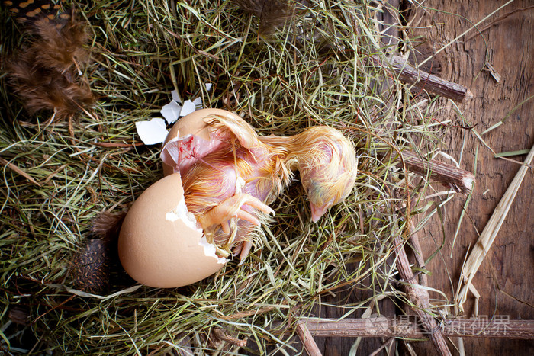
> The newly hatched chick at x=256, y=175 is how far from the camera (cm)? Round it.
22 centimeters
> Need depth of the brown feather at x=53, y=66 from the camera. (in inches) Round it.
9 inches
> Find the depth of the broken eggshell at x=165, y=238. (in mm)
202 millimeters
